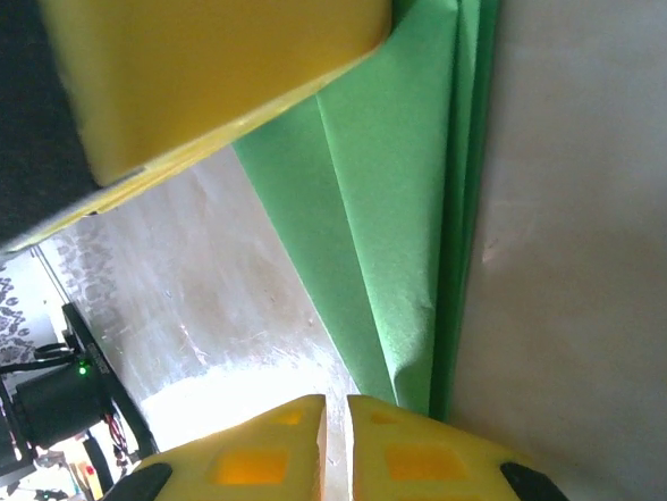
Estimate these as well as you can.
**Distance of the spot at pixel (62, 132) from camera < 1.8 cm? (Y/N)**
N.

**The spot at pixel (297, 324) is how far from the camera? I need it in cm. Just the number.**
11.8

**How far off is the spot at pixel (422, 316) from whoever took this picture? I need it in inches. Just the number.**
3.2

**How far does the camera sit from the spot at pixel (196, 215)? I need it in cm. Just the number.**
14.6

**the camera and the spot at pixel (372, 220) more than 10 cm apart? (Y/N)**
N.

